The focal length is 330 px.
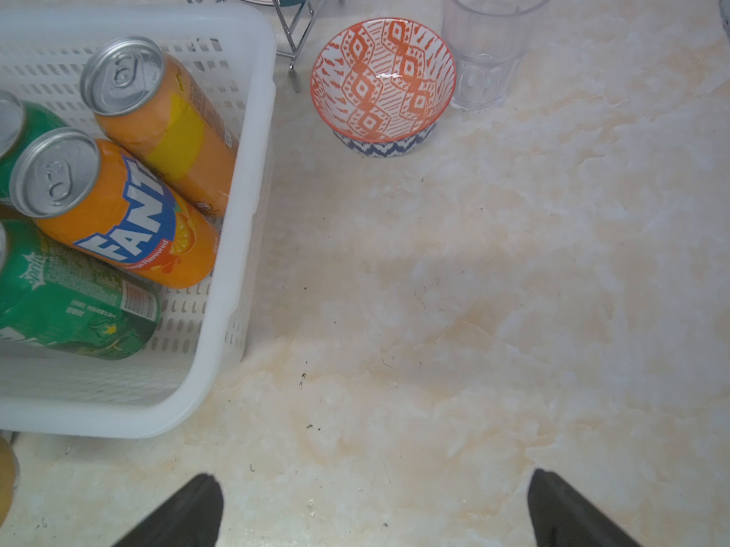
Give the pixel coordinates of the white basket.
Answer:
(241, 266)

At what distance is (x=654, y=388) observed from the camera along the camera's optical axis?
22.3 cm

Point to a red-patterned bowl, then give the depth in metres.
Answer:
(383, 85), 0.310 metres

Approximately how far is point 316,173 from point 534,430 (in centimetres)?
26.8

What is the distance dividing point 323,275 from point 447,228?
0.11 m

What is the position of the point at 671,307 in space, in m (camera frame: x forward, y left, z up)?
(0.237, -0.233, -0.024)

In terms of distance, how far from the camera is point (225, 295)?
0.561 feet

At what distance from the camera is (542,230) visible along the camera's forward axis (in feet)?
0.87

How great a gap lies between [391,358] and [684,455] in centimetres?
21.0

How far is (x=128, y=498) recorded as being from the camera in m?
0.24

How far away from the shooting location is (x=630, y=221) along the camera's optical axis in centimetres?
25.9

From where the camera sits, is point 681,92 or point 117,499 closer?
point 117,499

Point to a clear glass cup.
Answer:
(485, 51)

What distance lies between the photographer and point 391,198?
0.29 meters

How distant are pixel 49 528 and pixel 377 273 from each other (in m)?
0.31

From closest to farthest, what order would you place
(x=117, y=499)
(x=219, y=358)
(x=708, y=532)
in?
(x=219, y=358) < (x=708, y=532) < (x=117, y=499)

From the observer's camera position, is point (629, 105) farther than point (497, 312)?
Yes

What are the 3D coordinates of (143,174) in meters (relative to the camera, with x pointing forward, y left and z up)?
(0.210, 0.137, 0.057)

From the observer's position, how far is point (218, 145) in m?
0.24

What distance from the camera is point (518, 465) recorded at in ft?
0.72
